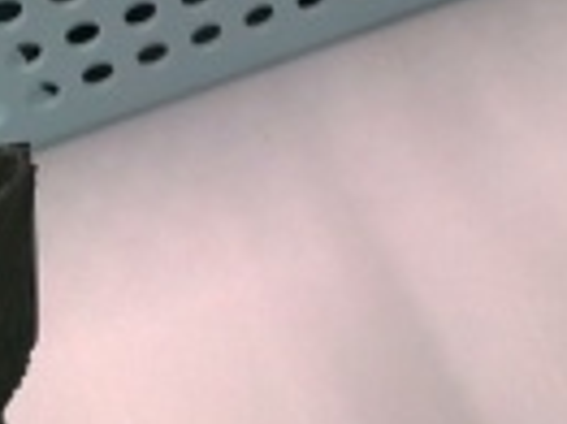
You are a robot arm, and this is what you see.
Input: What's the camera's distance to the surface at x=534, y=127?
Output: Roughly 24.8 centimetres.
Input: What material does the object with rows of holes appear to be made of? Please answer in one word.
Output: Plastic
Input: the depth at the spot at x=370, y=330?
Output: Roughly 22.3 centimetres.
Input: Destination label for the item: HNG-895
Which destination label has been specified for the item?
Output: The specified destination label is HNG-895.
Input: camera to the surface at x=179, y=131 distance pls
Output: Roughly 26.0 centimetres.
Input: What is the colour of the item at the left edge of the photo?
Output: Very dark, nearly black
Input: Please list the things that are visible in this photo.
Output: A perforated blue-grey object, a dark object at the left edge and a pale pinkish surface are visible.
